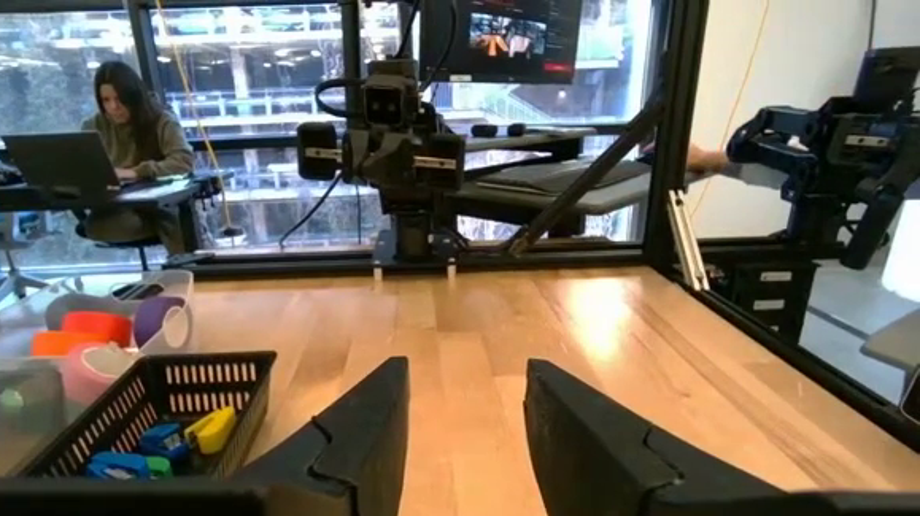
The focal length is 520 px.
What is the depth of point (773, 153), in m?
0.759
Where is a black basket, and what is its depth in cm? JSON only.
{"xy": [177, 388], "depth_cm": 42.3}
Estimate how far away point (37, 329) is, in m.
0.493
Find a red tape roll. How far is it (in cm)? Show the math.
Pixel: (85, 323)
Edge pixels: (66, 316), (130, 334)
Span in pixels = √((130 − 66)² + (334 − 316)²) = 66 px
Physical span ≈ 6.3 cm
Distance = focal length × physical span / span in pixels = 520 × 6.3 / 66 = 49.6 cm
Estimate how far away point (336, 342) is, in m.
0.563
